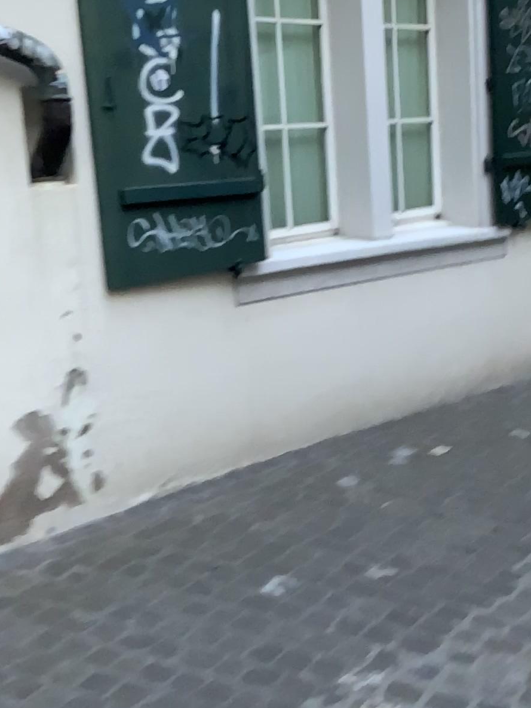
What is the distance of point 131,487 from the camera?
12.5ft

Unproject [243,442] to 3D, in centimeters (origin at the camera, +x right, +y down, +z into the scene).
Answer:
(-9, 38, 422)

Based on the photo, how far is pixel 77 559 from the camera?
330 cm

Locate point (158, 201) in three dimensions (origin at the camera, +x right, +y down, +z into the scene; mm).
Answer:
(-418, -598, 3705)

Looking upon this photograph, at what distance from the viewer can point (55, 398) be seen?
3.54m

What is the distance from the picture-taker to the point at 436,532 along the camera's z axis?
3.43 metres

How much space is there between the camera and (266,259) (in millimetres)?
4192

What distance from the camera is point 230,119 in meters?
3.86

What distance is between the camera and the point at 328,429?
15.0ft

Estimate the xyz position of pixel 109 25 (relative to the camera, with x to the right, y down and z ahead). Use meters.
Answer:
(-0.58, -1.22, 3.48)

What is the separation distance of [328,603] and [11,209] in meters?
1.70

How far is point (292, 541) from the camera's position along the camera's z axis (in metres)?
3.40

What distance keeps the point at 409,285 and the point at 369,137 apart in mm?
800

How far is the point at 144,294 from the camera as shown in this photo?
3774mm

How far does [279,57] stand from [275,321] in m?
1.34
